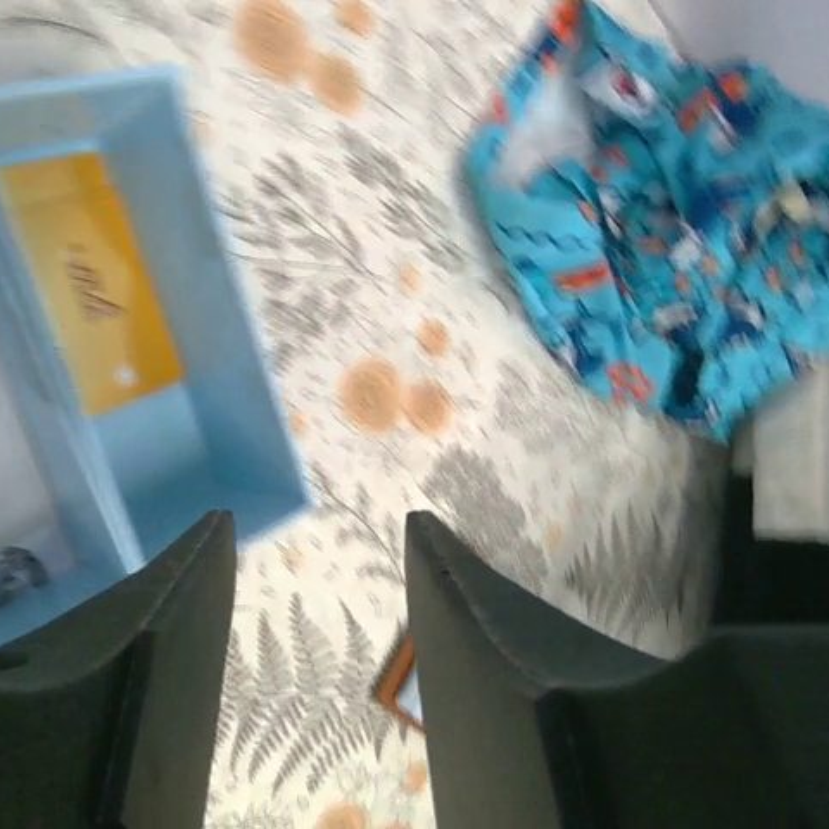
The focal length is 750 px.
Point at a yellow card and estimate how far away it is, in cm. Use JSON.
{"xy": [68, 211], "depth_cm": 29.8}
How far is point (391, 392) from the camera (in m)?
0.404
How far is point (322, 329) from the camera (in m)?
0.376
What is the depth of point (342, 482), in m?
0.387
